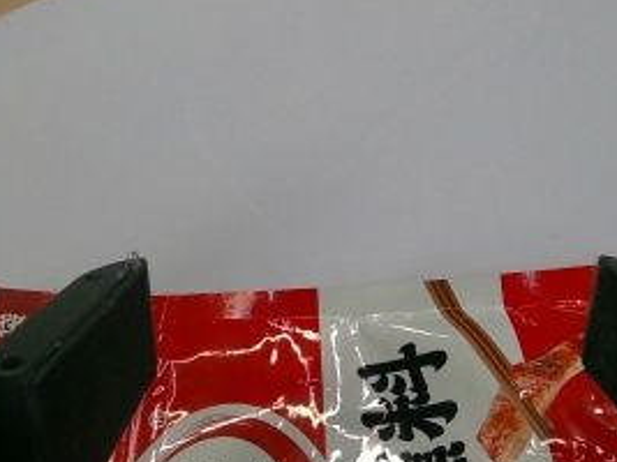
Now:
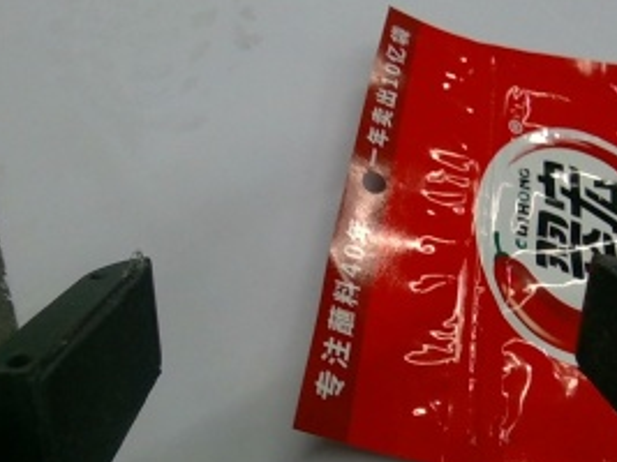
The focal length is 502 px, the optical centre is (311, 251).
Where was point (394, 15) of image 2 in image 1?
[3, 297]
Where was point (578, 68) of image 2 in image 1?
[240, 305]
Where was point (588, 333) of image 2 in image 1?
on the gripper
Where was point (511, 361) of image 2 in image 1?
out of view
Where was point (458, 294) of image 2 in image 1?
out of view
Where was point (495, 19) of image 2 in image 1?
[179, 225]
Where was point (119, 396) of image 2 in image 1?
on the gripper
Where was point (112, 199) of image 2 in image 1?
out of view
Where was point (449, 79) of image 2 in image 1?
hidden
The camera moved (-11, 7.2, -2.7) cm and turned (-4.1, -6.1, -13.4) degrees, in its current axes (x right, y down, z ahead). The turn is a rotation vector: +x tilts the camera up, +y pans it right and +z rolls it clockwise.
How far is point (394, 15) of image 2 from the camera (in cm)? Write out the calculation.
In image 1: (3, 297)
Lens distortion: small
Without the rotation = (3, 297) rotated by (4.1, 6.1, 13.4) degrees = (74, 197)
Disparity in x = 74 - 394 = -320 px
Pixels from centre = 74 - 311 = -237 px
Depth = (focal length · move right - pixels from centre · move ahead) / disparity = (502 · (-11) - (-237) · (-2.7)) / (-320) = (-5522 - 639.9) / (-320) = -6161.9 / (-320) = 19.3 cm
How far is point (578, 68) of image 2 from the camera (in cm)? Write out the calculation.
In image 1: (240, 305)
Lens distortion: small
Without the rotation = (240, 305) rotated by (4.1, 6.1, 13.4) degrees = (287, 257)
Disparity in x = 287 - 578 = -291 px
Pixels from centre = 287 - 311 = -24 px
Depth = (focal length · move right - pixels from centre · move ahead) / disparity = (502 · (-11) - (-24) · (-2.7)) / (-291) = (-5522 - 64.8) / (-291) = -5586.8 / (-291) = 19.2 cm
